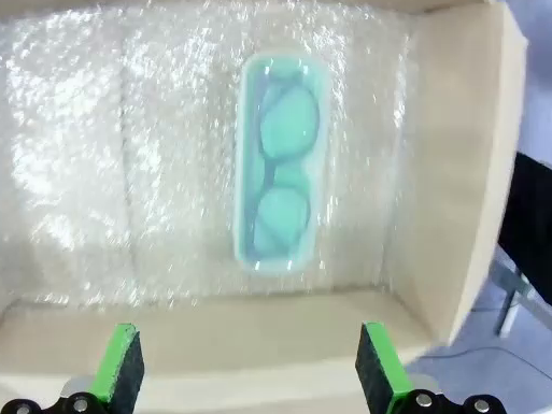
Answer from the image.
Q: How far into the scene is the surface at 414,128, counting from the camera in centimeters?
A: 28
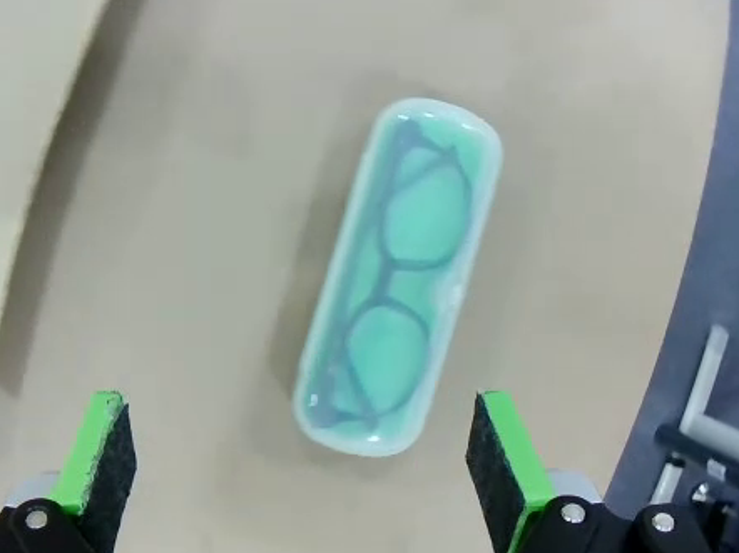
Q: How far into the scene is the surface at 214,157, counting from the camera in centimeters?
A: 27
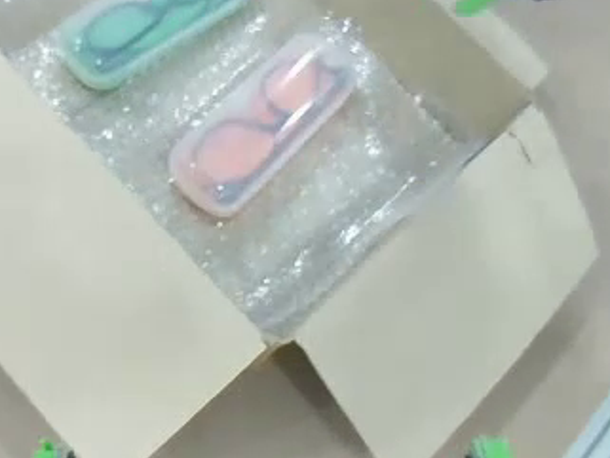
Q: How far into the scene is the surface at 591,90, counting from the camera in centimeters?
A: 62
